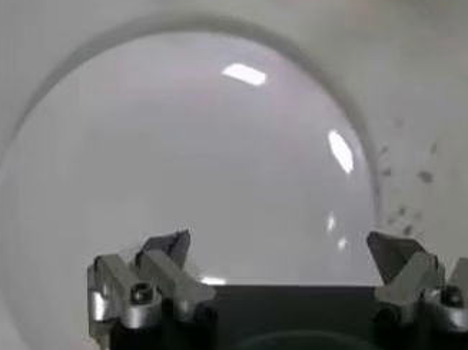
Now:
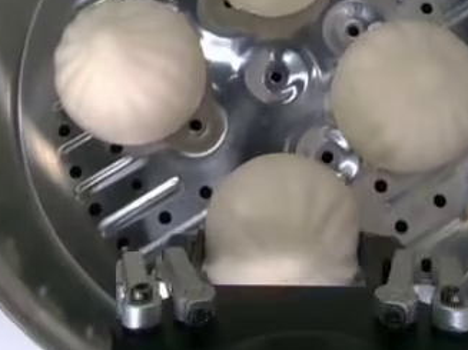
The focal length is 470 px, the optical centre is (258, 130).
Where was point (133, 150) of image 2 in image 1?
out of view
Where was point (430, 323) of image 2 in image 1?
on the gripper
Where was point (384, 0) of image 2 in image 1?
out of view
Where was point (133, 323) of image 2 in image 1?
on the gripper
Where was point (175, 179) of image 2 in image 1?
out of view
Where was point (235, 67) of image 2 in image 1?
out of view
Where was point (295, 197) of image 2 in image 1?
out of view
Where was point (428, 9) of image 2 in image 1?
out of view
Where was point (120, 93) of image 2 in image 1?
out of view
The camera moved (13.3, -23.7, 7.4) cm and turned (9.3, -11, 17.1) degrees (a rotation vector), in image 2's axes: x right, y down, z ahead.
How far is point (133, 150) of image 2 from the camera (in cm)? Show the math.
Match in image 1: out of view, so can't triangulate
Depth: about 25.4 cm
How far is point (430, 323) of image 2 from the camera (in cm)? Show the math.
Match in image 1: it moves with the camera, so can't triangulate
Depth: about 14.8 cm
